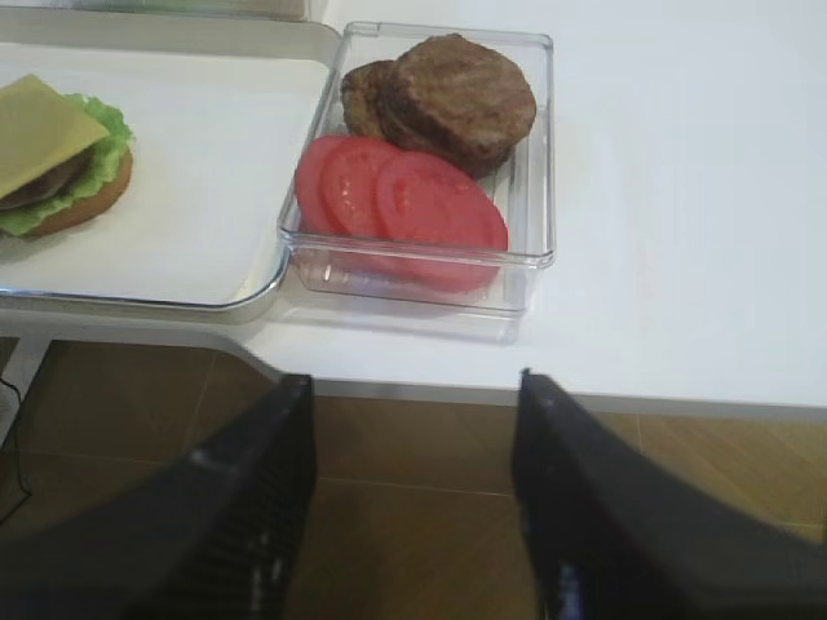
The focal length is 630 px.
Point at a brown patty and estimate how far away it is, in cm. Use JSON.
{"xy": [363, 83], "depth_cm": 38.9}
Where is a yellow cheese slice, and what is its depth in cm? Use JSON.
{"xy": [44, 129], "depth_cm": 35.1}
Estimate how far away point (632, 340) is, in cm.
32.6
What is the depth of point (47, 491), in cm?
111.7
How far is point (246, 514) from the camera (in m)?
0.08
